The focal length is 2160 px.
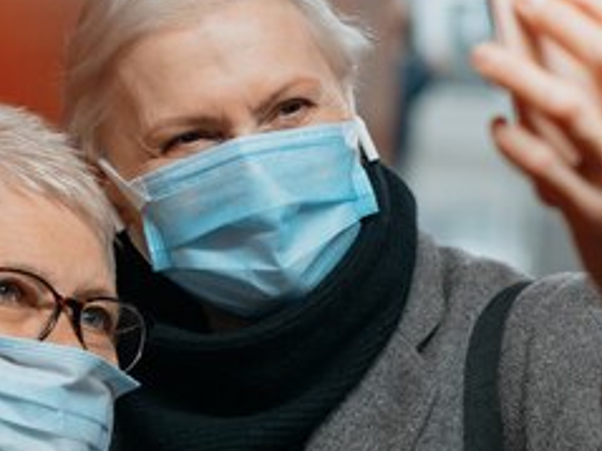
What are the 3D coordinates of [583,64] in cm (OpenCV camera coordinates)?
(19, -11, 148)

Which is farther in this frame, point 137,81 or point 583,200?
point 137,81

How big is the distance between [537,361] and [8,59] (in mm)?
3315

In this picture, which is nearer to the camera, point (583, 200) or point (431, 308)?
point (583, 200)

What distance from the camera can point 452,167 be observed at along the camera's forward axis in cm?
2315

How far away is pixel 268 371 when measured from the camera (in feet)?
7.70

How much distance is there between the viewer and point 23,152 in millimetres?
2172

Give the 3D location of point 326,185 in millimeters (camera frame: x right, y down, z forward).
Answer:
(28, -45, 2431)

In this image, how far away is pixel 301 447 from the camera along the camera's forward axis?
237cm

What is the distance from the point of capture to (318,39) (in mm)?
2502

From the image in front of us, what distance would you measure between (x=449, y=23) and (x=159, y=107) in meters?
13.1

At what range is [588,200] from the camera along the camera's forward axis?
4.79 feet

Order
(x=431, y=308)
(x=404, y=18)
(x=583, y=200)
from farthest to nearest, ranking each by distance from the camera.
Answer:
1. (x=404, y=18)
2. (x=431, y=308)
3. (x=583, y=200)

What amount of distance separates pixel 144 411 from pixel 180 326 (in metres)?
0.13

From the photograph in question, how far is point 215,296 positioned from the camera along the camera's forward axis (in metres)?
2.48

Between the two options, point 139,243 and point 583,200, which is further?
point 139,243

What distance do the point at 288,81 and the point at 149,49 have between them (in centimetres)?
16

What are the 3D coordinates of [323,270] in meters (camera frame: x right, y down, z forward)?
(0.03, 0.05, 2.44)

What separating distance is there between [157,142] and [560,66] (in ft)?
3.35

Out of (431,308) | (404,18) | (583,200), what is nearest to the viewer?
(583,200)

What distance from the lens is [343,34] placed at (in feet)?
8.31

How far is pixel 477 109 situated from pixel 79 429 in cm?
2287

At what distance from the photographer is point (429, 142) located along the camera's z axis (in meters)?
23.2
